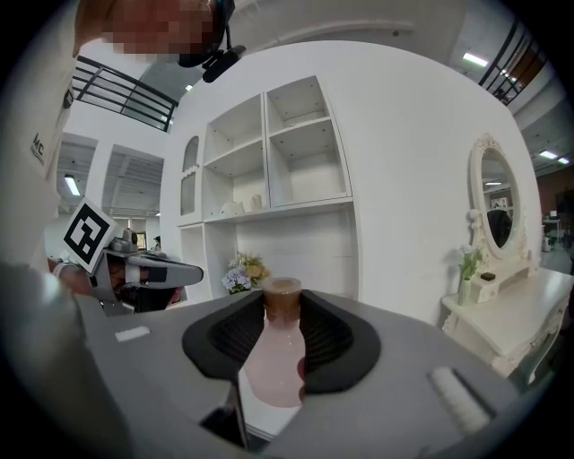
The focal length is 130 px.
Is the surface at x=224, y=142 farther from the camera than the surface at x=360, y=124?
Yes.
The surface at x=365, y=209 further away than the surface at x=221, y=177?
No.
Work out how far the surface at x=379, y=213 is from the camera's viewpoint.
52.6 centimetres.
How far does the surface at x=394, y=301 lie from the point of view of this shot?
49.6 centimetres.
Find the distance between the surface at x=365, y=209 and the surface at x=224, y=142.
88.1 centimetres.
How far away does the surface at x=399, y=289 sit from the point where this was shot?
49.1 centimetres.
